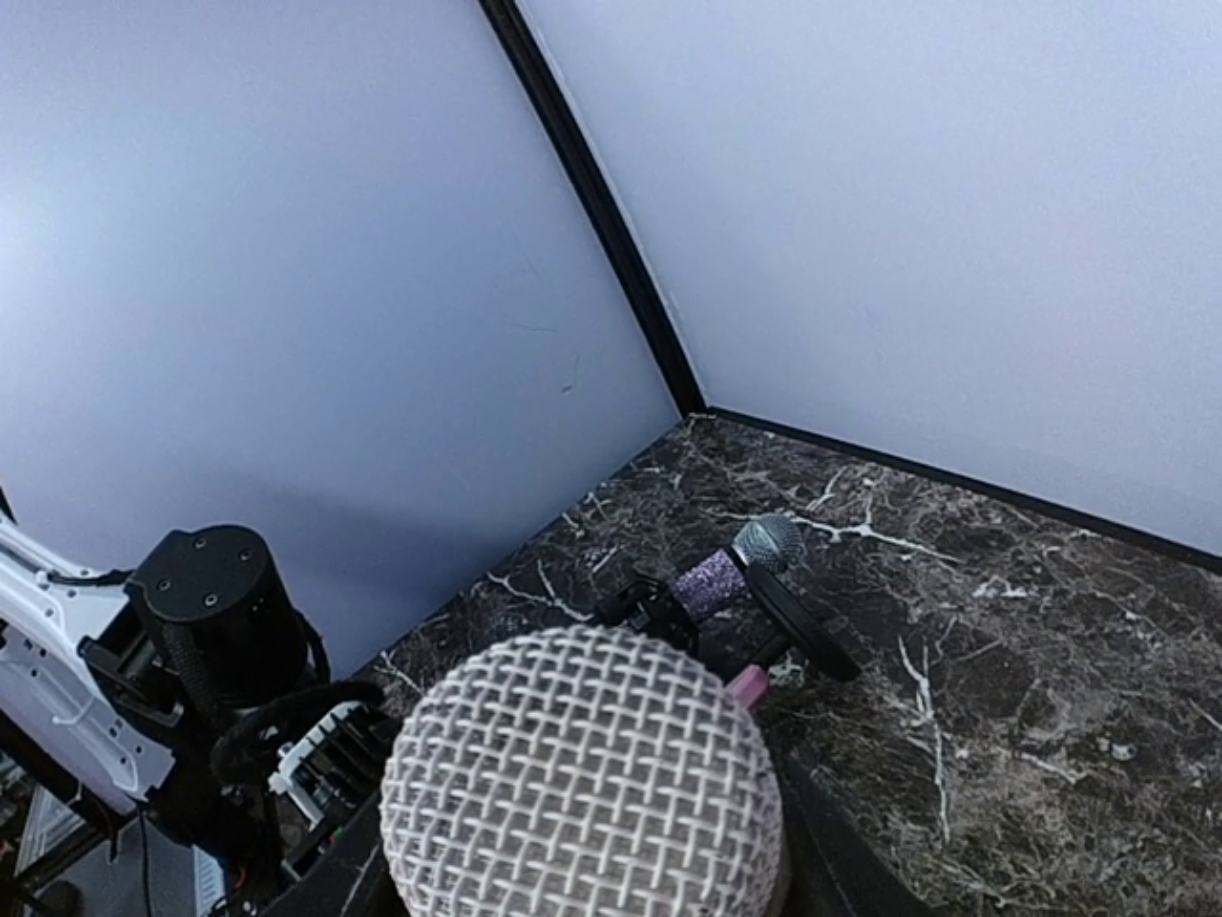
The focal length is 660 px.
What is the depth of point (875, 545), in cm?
53.7
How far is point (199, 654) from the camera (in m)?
0.213
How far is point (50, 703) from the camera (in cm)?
37.1
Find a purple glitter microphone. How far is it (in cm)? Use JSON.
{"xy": [770, 539], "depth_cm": 49.0}
